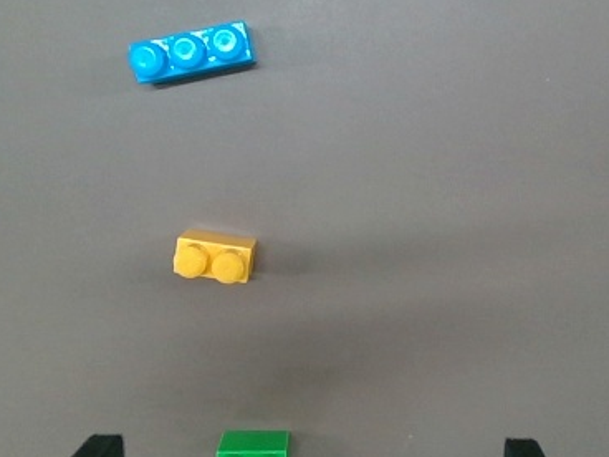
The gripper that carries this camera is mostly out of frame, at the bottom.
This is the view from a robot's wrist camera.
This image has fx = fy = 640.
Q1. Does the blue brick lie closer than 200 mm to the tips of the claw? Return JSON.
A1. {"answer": false}

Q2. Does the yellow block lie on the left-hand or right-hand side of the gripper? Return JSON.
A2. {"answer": "left"}

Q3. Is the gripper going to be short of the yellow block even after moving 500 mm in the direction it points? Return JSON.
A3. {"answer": false}

